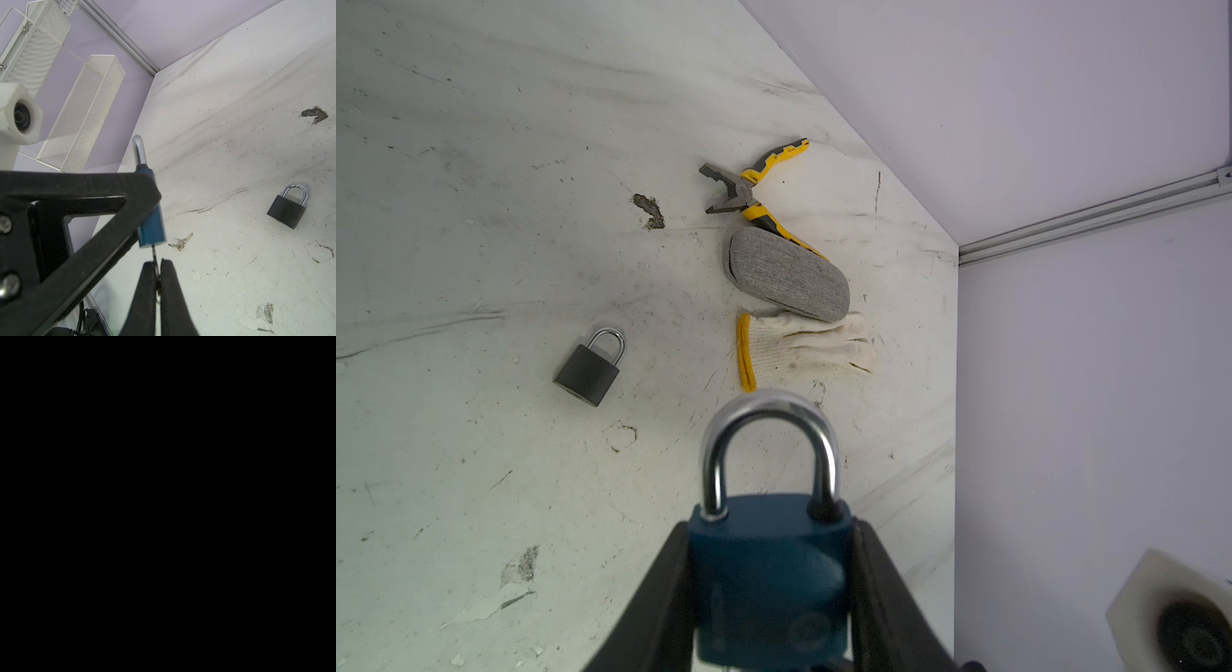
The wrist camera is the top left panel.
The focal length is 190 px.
Q1. I'm curious how long the black padlock at (287, 207) is. (in mm)
A1. 51 mm

